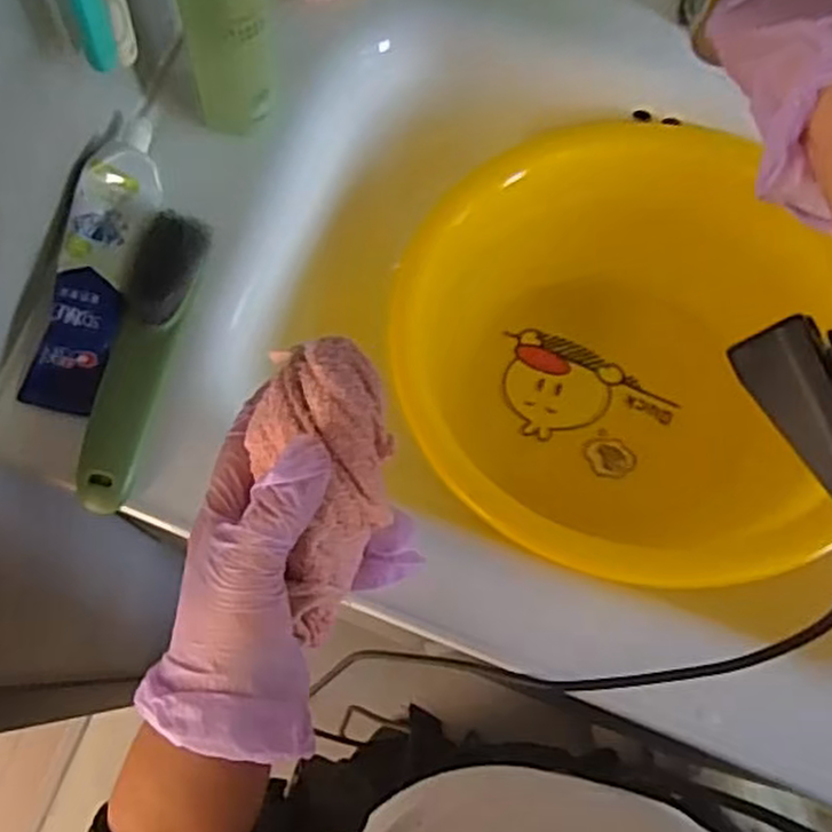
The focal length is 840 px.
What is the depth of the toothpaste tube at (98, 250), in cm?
47.3
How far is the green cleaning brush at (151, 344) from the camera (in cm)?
45.2
